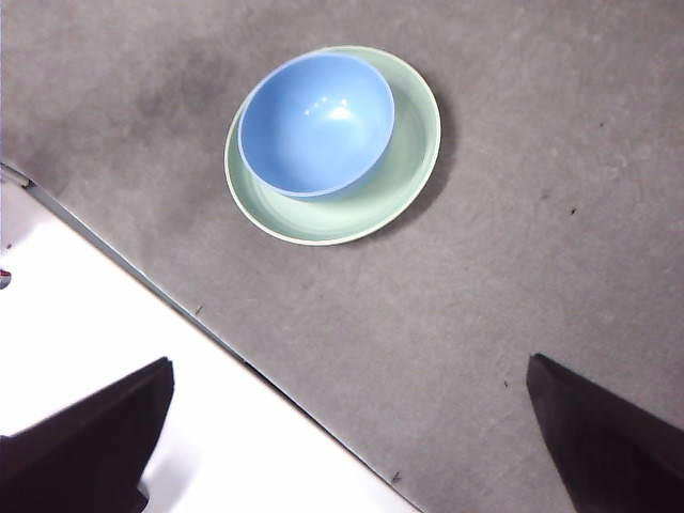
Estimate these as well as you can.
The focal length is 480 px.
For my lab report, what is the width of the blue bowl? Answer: 0.121 meters
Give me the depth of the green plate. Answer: 0.432 meters
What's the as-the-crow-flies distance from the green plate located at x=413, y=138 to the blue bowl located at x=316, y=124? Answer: 0.091 meters
